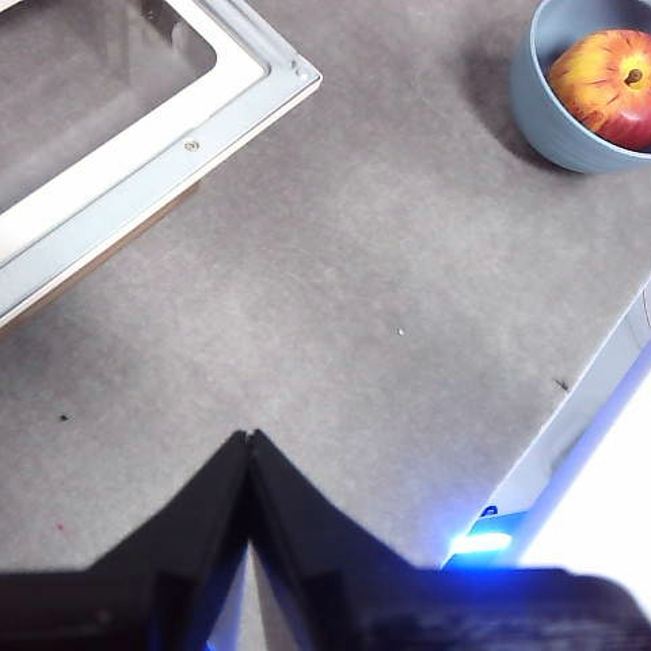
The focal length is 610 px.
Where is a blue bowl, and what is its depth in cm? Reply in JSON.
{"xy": [560, 23], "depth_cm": 38.9}
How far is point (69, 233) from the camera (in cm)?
27.4
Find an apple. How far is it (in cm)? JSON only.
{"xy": [609, 80], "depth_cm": 35.1}
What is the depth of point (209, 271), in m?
0.331
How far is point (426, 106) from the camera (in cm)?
39.3
